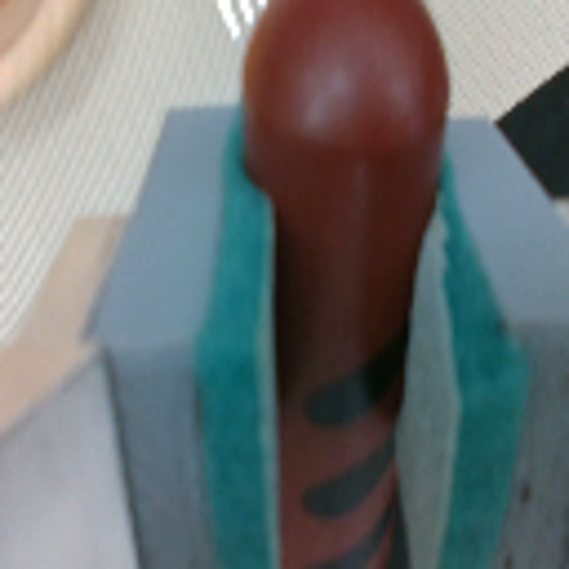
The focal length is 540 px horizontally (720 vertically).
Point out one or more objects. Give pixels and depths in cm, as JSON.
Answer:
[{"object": "brown sausage", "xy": [335, 135], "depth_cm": 5.7}]

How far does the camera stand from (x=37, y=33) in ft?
0.56

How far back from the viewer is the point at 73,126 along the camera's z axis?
0.19m

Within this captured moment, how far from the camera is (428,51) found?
60 millimetres

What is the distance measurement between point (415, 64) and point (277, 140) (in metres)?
0.02

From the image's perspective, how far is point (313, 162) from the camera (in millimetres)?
59

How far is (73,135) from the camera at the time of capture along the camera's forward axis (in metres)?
0.19

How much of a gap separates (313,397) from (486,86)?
13.6cm

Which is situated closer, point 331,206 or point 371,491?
point 331,206

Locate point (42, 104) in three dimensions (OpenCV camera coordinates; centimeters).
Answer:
(-8.3, -4.8, 18.8)

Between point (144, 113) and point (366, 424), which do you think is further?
point (144, 113)

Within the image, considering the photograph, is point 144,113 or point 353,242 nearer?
point 353,242

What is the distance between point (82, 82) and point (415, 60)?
0.16 m

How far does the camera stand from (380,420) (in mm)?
76

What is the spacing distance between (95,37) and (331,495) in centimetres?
14.9

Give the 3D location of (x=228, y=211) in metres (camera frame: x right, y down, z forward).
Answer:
(-0.006, -0.007, 0.062)

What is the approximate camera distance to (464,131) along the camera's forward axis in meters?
0.08

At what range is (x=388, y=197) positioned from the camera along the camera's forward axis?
0.06 metres
